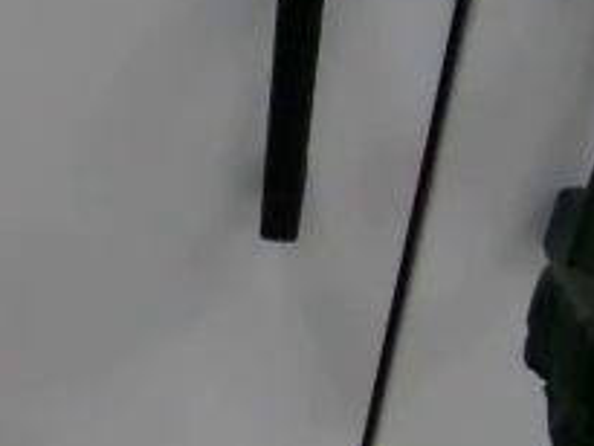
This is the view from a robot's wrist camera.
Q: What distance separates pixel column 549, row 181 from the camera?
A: About 28.1 cm from the camera.
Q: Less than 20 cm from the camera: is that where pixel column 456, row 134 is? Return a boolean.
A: False
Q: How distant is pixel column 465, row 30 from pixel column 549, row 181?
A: Roughly 5.1 cm in a straight line.
